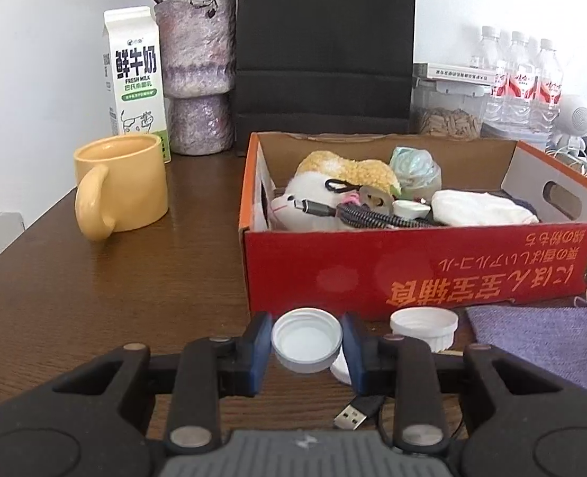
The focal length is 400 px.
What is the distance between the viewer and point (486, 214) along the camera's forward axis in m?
0.294

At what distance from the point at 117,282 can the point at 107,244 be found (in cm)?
6.8

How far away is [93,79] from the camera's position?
0.629 m

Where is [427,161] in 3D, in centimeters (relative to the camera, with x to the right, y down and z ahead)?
(13.9, -7.9, 38.7)

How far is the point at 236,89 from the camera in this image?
21.22 inches

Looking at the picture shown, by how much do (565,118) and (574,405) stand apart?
734 mm

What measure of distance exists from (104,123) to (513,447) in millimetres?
778

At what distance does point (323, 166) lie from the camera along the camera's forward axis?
0.361 metres

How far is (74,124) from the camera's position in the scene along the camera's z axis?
67.0 cm

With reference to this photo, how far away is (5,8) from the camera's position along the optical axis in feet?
1.793

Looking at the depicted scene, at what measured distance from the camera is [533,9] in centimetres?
53.8

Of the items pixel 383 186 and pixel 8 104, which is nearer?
pixel 383 186

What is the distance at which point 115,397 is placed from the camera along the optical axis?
0.070 metres

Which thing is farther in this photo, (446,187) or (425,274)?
(446,187)

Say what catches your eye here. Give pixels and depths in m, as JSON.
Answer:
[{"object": "white cap", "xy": [308, 340], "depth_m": 0.136}]

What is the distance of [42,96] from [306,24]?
21.52 inches

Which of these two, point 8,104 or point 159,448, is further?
point 8,104

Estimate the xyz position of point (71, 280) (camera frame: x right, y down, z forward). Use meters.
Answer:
(-0.187, 0.036, 0.293)
